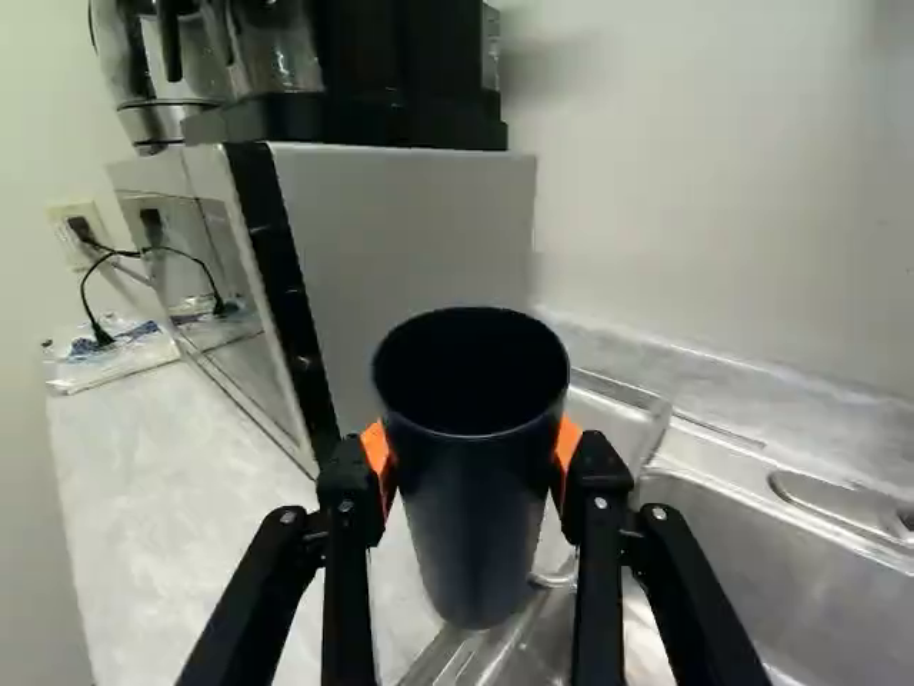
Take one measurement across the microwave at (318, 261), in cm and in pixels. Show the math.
Physical size ≈ 28.9 cm
Opposite edges: (311, 475), (322, 145)
Size in the image = √((322 - 311)² + (475 - 145)²) = 330 px
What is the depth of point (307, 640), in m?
0.254
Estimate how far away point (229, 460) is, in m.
0.412
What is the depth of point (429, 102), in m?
0.324
